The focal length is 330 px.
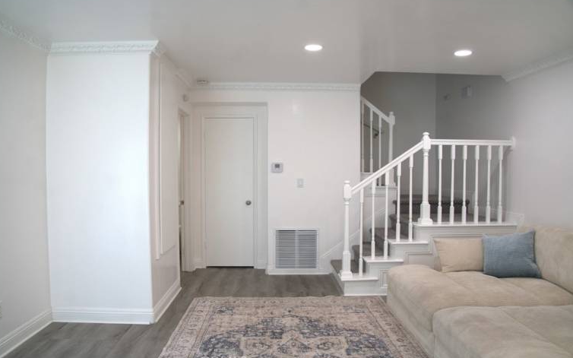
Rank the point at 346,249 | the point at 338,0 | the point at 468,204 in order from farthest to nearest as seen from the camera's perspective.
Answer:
the point at 468,204
the point at 346,249
the point at 338,0

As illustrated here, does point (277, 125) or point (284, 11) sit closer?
point (284, 11)

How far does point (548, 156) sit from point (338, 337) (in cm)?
260

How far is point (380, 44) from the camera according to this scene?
278cm

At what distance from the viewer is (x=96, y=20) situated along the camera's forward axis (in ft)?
7.55

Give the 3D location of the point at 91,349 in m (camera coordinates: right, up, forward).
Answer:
(-1.42, -1.24, 2.38)

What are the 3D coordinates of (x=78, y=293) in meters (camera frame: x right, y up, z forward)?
(-1.76, -0.97, 2.77)

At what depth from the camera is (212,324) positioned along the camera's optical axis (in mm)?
2746

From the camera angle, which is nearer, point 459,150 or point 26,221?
point 26,221

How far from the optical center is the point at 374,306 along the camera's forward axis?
3.10 meters

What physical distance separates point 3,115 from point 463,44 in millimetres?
3552

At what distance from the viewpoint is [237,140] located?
4289 mm

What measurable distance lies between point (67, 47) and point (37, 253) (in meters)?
1.69

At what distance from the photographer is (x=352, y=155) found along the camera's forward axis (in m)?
4.11

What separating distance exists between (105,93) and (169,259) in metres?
1.62

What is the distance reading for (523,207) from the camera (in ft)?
11.3

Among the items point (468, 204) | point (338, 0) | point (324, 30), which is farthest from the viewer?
point (468, 204)

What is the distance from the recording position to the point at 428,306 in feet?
7.49

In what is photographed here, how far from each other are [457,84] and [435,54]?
2.00 meters

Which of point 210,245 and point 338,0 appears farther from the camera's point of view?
point 210,245

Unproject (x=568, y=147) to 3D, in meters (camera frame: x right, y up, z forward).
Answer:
(2.49, 0.28, 2.95)

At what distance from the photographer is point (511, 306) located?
2.23 meters

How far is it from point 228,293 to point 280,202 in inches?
48.4
